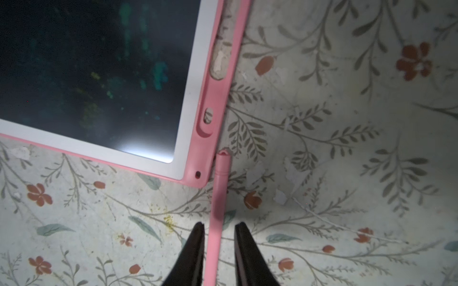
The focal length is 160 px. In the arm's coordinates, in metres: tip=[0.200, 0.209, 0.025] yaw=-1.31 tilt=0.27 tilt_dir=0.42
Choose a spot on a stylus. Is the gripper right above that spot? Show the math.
Stylus: at (219, 188)
Going straight down, the gripper lands at: (223, 219)
Offset right in the image ≈ -0.003 m
Offset up in the image ≈ 0.020 m
Image right, in the arm's axes = (cos(yaw), sin(yaw)) = (cos(-1.31), sin(-1.31)) = (0.258, -0.966)
Image up, in the arm's axes = (-sin(yaw), cos(yaw)) = (0.966, 0.258)
Move = offset right × image right + offset up × image up = -0.003 × (0.258, -0.966) + 0.020 × (0.966, 0.258) = (0.019, 0.008) m
New position = tip + move = (0.200, 0.209) + (0.019, 0.008) = (0.219, 0.217) m
Length of the move = √(0.019² + 0.008²) = 0.021 m
Lined up (within 0.02 m)? 0.021 ≥ 0.02, so no
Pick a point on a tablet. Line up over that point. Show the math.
Tablet: at (215, 96)
Going straight down, the gripper lands at: (223, 219)
Offset right in the image ≈ -0.005 m
Offset up in the image ≈ 0.073 m
Image right, in the arm's axes = (cos(yaw), sin(yaw)) = (cos(-1.31), sin(-1.31)) = (0.258, -0.966)
Image up, in the arm's axes = (-sin(yaw), cos(yaw)) = (0.966, 0.258)
Move = offset right × image right + offset up × image up = -0.005 × (0.258, -0.966) + 0.073 × (0.966, 0.258) = (0.069, 0.024) m
New position = tip + move = (0.200, 0.209) + (0.069, 0.024) = (0.269, 0.233) m
Length of the move = √(0.069² + 0.024²) = 0.073 m
Lined up already (within 0.02 m)? 0.073 ≥ 0.02, so no
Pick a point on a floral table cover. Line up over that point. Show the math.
Floral table cover: at (346, 210)
Going straight down, the gripper lands at: (223, 219)
Offset right in the image ≈ 0.083 m
Offset up in the image ≈ 0.005 m
Image right, in the arm's axes = (cos(yaw), sin(yaw)) = (cos(-1.31), sin(-1.31)) = (0.258, -0.966)
Image up, in the arm's axes = (-sin(yaw), cos(yaw)) = (0.966, 0.258)
Move = offset right × image right + offset up × image up = 0.083 × (0.258, -0.966) + 0.005 × (0.966, 0.258) = (0.026, -0.079) m
New position = tip + move = (0.200, 0.209) + (0.026, -0.079) = (0.226, 0.130) m
Length of the move = √(0.026² + (-0.079)²) = 0.083 m
Lined up already (within 0.02 m)? 0.083 ≥ 0.02, so no
